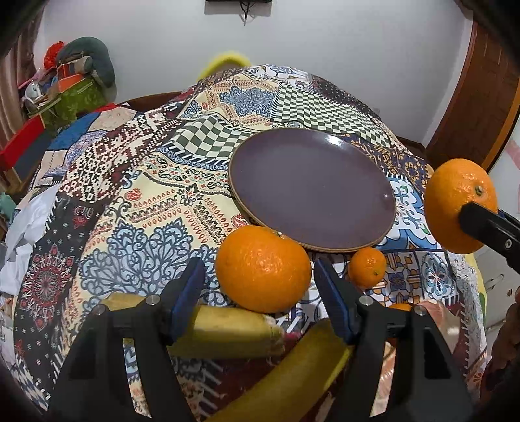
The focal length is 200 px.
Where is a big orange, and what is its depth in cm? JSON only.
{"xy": [263, 269], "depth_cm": 10.5}
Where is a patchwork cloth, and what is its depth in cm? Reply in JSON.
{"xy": [136, 207], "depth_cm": 16.0}
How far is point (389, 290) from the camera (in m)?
0.14
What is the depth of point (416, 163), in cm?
30.4
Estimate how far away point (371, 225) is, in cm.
17.7
